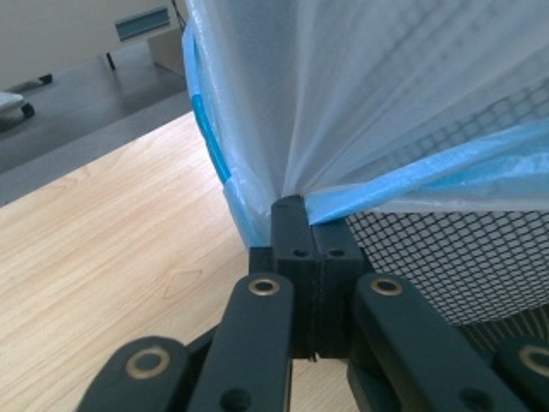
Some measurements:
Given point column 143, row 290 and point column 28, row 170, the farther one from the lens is point column 28, row 170.
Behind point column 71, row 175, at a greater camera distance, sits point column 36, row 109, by 134.2 cm.
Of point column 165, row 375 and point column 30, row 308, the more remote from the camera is point column 30, row 308.
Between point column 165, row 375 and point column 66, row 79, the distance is 224.4 cm.
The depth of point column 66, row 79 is 190.2 cm.
